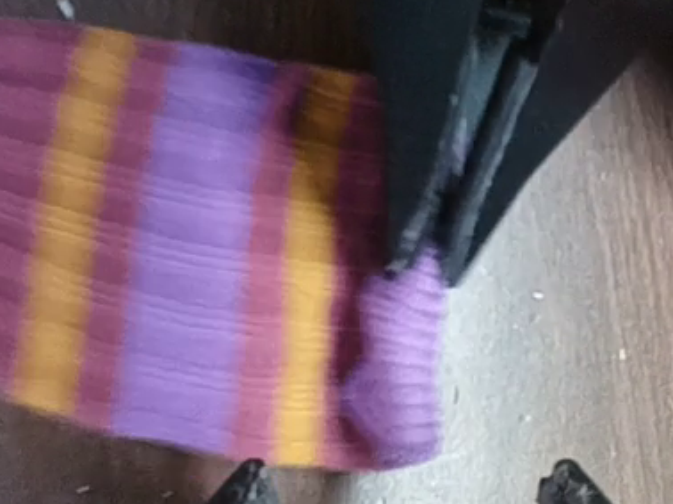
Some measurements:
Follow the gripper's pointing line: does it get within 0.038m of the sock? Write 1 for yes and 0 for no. 0
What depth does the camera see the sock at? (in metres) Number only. 0.112
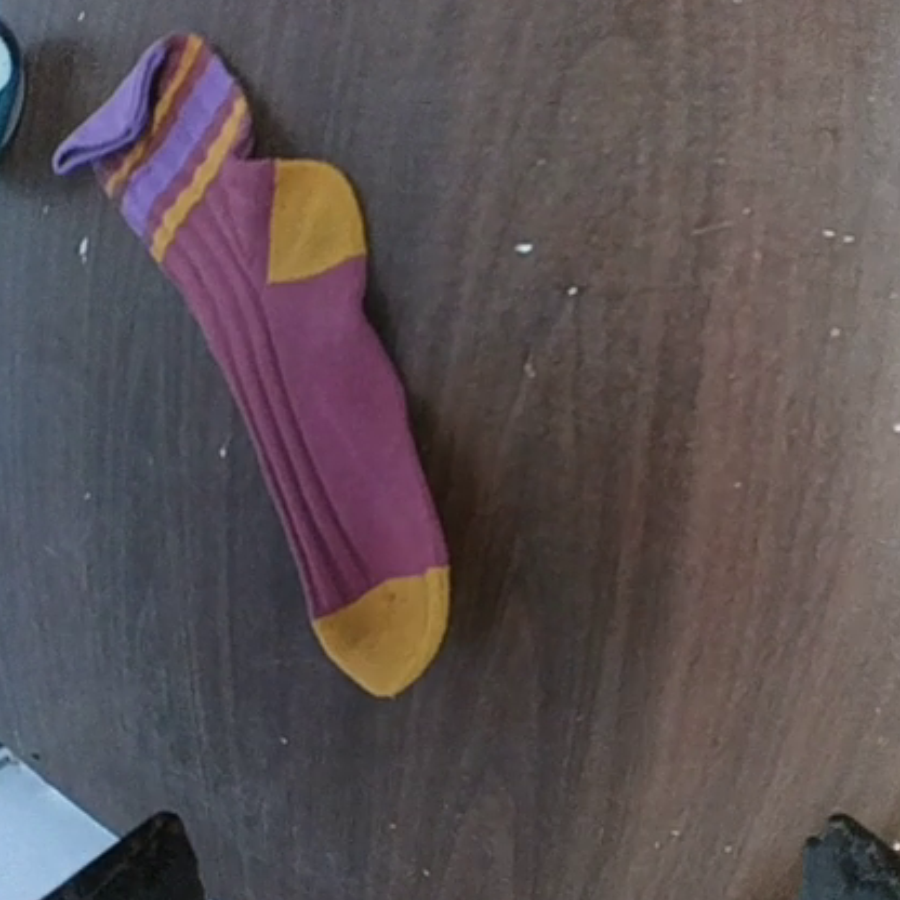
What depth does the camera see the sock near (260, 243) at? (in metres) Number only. 0.250
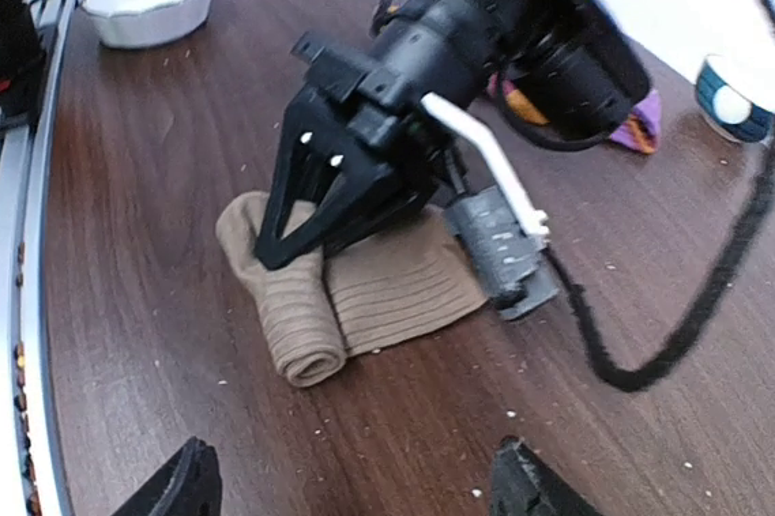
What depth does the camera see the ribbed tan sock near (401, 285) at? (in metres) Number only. 0.238
